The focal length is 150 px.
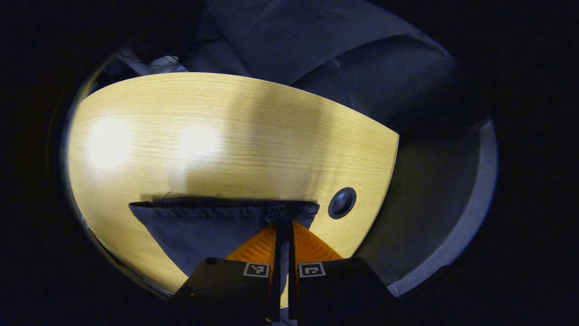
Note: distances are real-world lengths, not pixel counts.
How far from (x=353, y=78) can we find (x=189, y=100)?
430 millimetres

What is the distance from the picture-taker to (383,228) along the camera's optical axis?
0.811 ft

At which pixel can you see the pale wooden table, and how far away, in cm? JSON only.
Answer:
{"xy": [253, 131], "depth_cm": 13.0}

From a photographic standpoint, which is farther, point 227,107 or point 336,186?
point 336,186

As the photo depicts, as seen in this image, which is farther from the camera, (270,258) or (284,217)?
(284,217)

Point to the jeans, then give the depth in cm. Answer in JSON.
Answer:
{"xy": [203, 226], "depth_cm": 11.7}

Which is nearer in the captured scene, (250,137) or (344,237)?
(250,137)

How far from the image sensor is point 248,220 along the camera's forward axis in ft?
0.44

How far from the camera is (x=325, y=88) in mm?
418

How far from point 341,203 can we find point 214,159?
7.19 inches

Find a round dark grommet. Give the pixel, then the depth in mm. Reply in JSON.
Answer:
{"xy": [342, 202], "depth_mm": 200}

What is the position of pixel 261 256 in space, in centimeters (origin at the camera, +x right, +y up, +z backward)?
(-1.9, -7.2, -8.2)

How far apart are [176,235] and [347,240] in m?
0.29

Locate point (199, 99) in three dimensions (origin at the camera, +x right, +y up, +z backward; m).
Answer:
(-0.080, 0.067, -0.100)

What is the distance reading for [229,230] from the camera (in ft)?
0.42

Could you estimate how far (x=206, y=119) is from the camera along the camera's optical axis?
10.9 cm

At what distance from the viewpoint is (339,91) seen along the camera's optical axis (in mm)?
405

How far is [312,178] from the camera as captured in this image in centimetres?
16.9

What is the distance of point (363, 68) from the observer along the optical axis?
26.8cm

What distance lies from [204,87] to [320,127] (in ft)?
0.43
